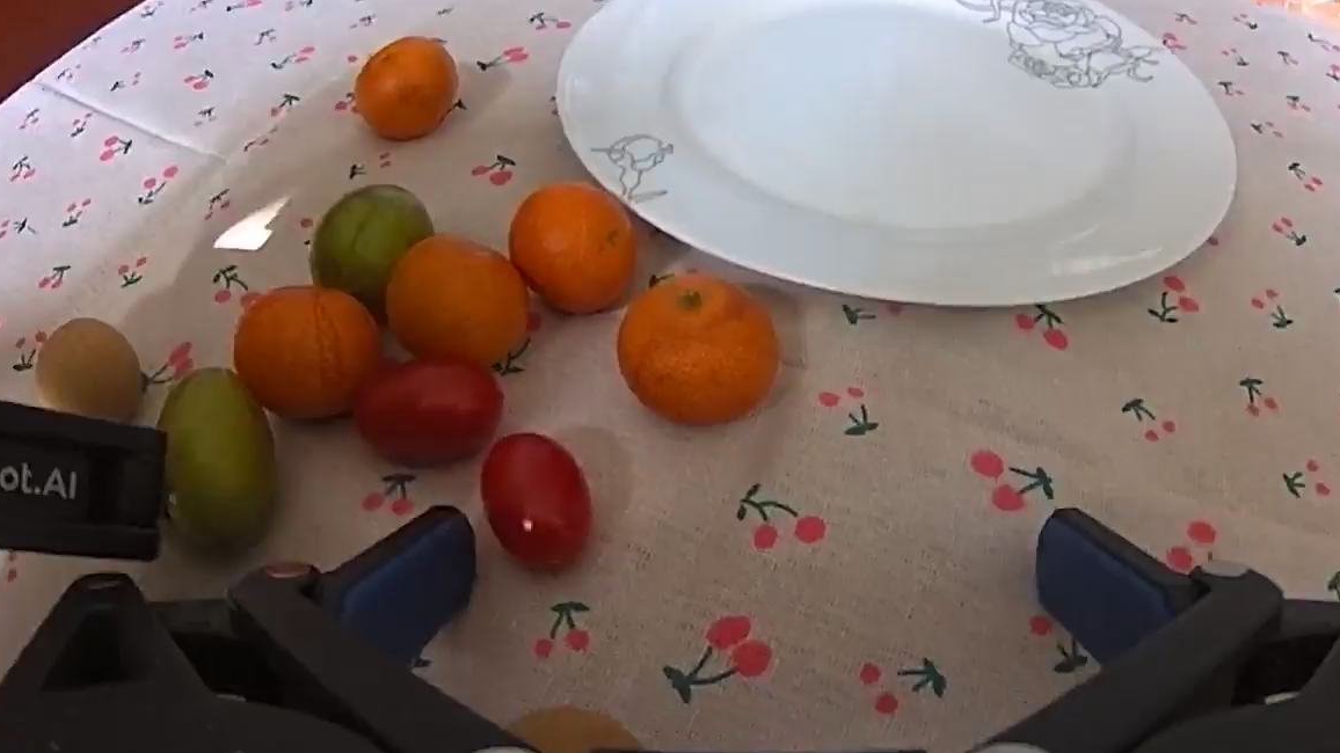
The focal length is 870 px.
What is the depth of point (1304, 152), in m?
0.251
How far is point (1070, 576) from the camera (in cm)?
11.7
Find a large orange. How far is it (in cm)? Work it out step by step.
Position in the image: (699, 348)
Endpoints: (621, 318), (773, 382)
Size in the image = √((773 - 621)² + (382 - 318)²) = 165 px
Physical size ≈ 3.2 cm
Distance = focal length × physical size / size in the image = 870 × 3.2 / 165 = 16.9 cm
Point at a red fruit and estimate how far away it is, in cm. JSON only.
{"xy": [538, 505], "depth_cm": 14.5}
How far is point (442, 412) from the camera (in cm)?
15.9
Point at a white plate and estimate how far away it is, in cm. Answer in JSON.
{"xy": [847, 118], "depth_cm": 24.7}
